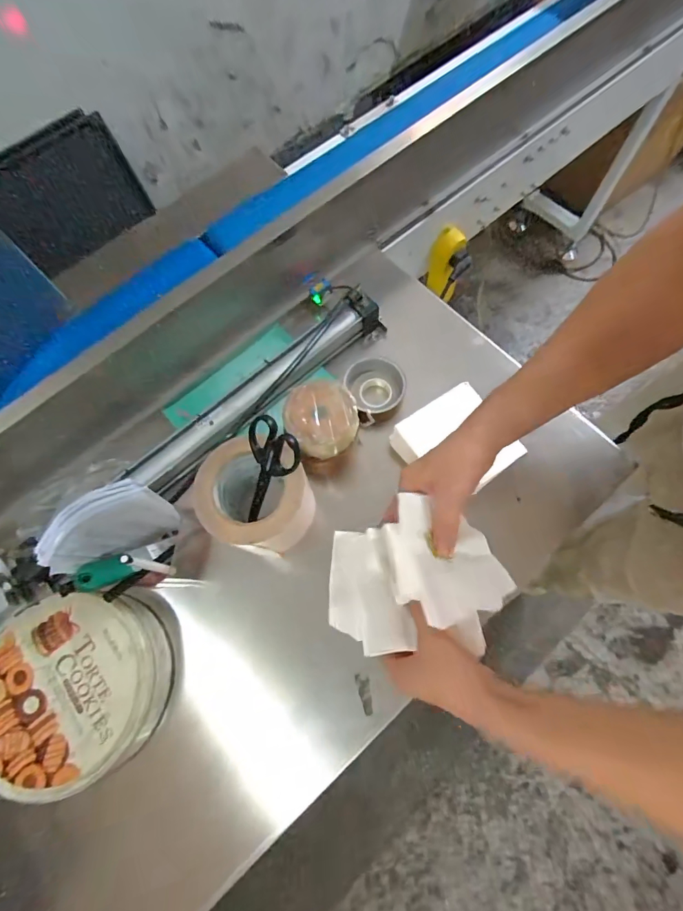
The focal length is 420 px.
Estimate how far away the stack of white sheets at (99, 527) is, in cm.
43.6
